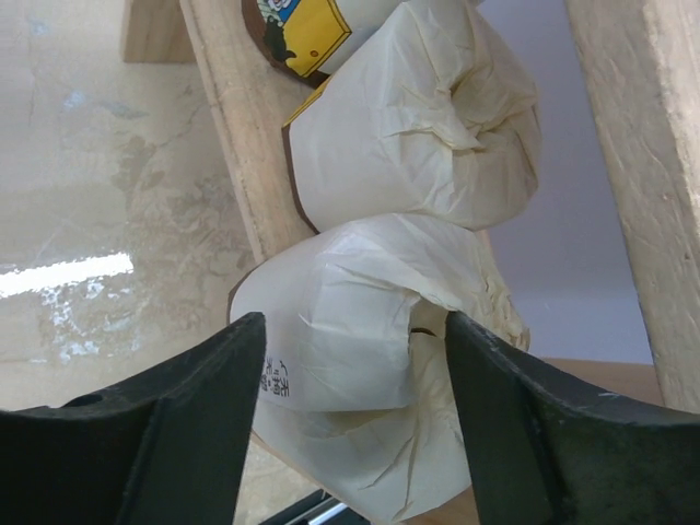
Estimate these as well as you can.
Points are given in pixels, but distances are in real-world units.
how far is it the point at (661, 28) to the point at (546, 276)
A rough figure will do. 16 inches.
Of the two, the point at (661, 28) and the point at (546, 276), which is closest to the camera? The point at (661, 28).
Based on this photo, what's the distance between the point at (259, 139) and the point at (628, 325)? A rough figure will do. 14 inches.
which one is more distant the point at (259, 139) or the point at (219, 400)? The point at (259, 139).
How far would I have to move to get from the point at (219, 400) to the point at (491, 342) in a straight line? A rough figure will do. 3 inches.
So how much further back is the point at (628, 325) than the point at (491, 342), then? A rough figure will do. 11 inches.
